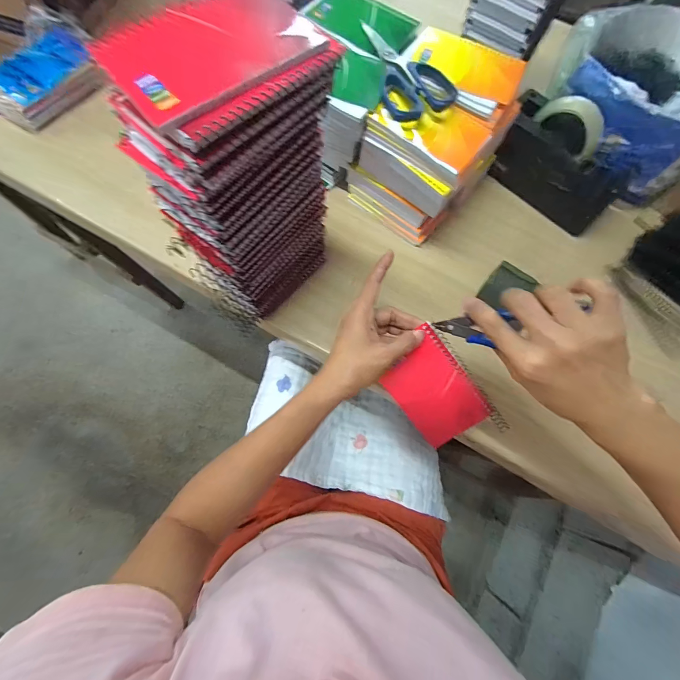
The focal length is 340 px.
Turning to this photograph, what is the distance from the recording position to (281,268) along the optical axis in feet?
1.32

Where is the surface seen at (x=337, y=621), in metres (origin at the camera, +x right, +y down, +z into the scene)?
(-0.002, 0.177, 0.212)

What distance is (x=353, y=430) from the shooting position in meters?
0.61

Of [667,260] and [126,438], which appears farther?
[126,438]

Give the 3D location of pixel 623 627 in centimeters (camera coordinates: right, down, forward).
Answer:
(50.6, 51.3, 60.0)

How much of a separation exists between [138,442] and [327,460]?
1.08 metres

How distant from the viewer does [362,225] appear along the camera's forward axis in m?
0.51

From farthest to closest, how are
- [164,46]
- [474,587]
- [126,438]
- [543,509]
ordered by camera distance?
[126,438]
[474,587]
[543,509]
[164,46]

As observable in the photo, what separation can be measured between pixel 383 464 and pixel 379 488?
37 mm

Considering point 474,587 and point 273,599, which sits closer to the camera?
point 273,599

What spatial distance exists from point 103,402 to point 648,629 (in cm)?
167.1

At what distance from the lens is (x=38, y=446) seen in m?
1.22

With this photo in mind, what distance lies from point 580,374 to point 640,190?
0.47 meters

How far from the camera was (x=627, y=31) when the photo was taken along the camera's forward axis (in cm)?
52.2

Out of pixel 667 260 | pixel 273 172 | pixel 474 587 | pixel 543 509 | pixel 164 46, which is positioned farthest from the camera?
pixel 474 587

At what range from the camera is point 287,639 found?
0.668 ft

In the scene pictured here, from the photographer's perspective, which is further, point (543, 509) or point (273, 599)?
point (543, 509)

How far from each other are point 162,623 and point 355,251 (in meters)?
0.44

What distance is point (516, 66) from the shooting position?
0.42 m

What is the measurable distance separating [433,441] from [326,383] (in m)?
0.17

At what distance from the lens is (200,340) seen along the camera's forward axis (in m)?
1.48

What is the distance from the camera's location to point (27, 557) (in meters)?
1.19

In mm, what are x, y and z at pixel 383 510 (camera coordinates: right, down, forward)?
(68, 262, 517)
